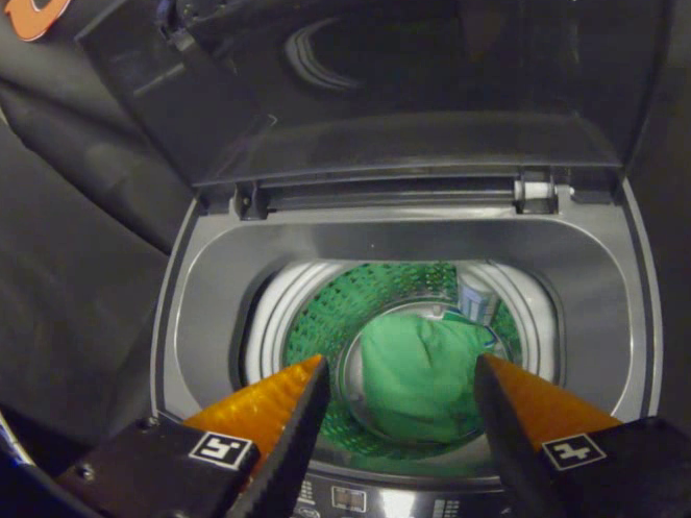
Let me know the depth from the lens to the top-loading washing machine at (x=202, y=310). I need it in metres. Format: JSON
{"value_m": 0.266}

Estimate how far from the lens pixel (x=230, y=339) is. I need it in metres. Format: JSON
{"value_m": 0.274}

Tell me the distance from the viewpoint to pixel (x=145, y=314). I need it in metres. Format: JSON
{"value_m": 0.958}

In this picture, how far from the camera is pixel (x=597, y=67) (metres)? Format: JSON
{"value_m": 0.117}

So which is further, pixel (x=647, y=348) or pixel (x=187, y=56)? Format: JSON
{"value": "pixel (x=187, y=56)"}

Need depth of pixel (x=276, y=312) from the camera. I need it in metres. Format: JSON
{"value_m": 0.279}

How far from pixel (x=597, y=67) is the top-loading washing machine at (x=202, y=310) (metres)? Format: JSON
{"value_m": 0.347}

